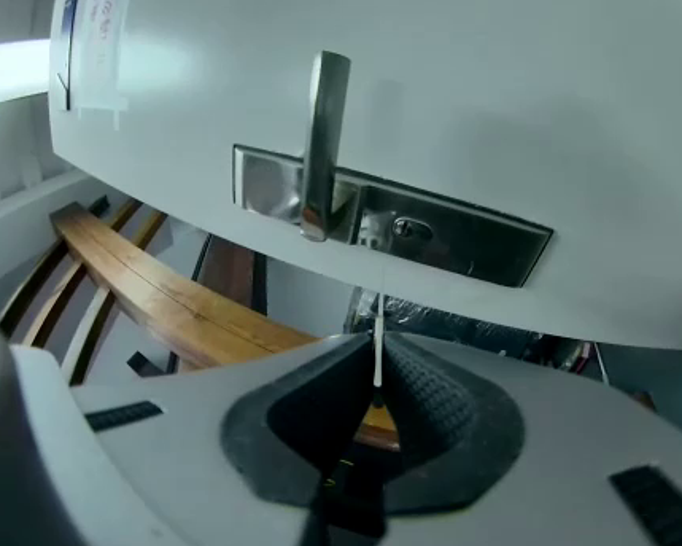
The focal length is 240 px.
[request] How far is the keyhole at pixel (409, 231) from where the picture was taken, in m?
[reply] 0.220
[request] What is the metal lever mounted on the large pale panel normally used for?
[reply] Opening a door
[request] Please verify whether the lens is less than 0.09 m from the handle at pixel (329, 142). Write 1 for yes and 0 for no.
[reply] 0
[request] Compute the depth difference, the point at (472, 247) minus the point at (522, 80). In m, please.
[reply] 0.094
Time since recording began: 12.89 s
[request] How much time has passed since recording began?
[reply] 12.89 s
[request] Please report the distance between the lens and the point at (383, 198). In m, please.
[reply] 0.208
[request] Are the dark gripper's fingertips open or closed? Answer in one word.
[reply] Closed
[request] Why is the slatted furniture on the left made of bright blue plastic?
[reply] It isn't blue plastic; the slatted furniture looks like brown wood.
